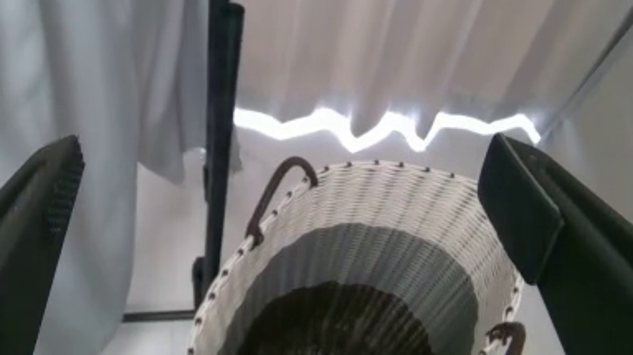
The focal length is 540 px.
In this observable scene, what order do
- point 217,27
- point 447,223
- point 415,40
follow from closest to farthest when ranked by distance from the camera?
point 217,27 < point 447,223 < point 415,40

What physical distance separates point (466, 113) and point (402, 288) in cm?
74.9

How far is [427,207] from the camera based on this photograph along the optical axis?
92.9 cm

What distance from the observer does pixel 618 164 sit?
4.393 ft

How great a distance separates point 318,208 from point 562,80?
0.981m

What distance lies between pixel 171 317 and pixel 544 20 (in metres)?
1.146

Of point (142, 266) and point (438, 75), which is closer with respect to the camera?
point (142, 266)

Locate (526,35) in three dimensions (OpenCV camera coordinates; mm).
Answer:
(529, -364, 1434)

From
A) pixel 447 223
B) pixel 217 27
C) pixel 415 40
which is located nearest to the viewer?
pixel 217 27

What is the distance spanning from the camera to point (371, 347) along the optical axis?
3.655ft

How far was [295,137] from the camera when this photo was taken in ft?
5.149

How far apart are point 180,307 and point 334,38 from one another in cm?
76.0

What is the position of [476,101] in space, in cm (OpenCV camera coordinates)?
(45.2, -22.0, 160.1)

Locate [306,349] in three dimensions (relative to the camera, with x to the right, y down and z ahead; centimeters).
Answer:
(-2.3, 34.0, 107.0)

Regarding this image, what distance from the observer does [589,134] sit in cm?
143.0

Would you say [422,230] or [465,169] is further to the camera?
[465,169]

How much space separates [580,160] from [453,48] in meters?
0.428

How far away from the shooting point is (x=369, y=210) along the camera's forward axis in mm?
940

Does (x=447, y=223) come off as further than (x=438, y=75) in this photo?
No

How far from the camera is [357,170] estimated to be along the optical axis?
0.850 metres

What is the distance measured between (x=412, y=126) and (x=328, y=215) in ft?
2.568

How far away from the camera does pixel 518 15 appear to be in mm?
1384

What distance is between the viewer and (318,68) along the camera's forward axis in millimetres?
1443
